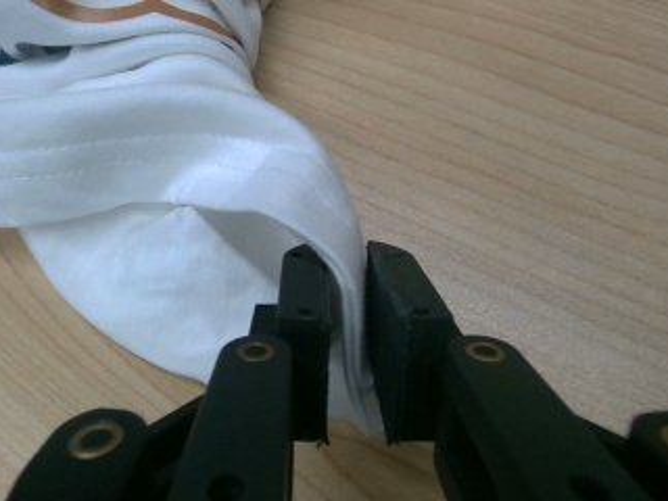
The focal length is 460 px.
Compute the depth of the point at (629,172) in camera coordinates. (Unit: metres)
0.122 m

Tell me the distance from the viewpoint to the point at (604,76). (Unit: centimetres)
13.1 cm

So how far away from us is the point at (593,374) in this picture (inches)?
4.3 in

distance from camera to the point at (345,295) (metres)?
0.088 m

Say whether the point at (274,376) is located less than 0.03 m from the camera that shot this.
no

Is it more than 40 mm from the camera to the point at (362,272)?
yes

